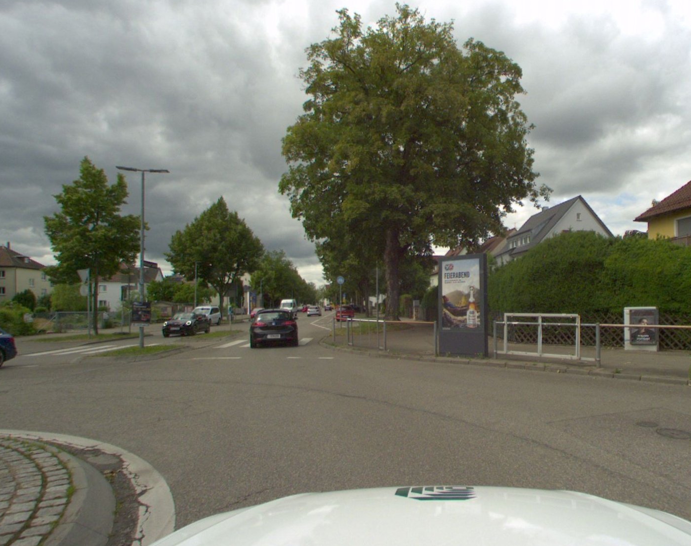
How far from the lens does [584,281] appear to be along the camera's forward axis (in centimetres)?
1262

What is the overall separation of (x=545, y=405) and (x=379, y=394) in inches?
112

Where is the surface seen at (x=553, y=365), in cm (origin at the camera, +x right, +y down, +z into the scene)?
(445, 194, 954)

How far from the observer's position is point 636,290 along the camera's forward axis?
1145 centimetres

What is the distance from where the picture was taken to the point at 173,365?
1364cm

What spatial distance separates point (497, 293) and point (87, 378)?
11595mm

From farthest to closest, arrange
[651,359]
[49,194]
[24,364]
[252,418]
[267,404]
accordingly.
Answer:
[49,194], [24,364], [651,359], [267,404], [252,418]

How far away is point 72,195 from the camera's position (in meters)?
28.4

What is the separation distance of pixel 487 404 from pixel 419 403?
1.05 meters

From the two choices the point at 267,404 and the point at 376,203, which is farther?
the point at 376,203

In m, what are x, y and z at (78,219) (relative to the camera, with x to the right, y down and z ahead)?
(-14.20, -2.75, 29.64)

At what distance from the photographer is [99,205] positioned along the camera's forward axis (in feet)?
95.0

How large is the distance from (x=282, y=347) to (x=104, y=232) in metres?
15.4

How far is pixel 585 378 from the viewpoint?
8239 millimetres

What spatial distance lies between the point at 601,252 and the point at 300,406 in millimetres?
9579

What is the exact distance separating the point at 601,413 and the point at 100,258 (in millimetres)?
28776

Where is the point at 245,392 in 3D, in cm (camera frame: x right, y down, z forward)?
(-175, 217, 914)

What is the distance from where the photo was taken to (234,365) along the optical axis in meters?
12.9

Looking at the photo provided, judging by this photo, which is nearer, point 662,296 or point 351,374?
point 351,374

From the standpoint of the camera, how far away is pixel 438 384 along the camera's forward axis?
8.58 meters

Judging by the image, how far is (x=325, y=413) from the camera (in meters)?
6.92

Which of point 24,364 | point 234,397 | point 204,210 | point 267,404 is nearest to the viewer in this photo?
point 267,404

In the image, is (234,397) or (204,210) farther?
(204,210)
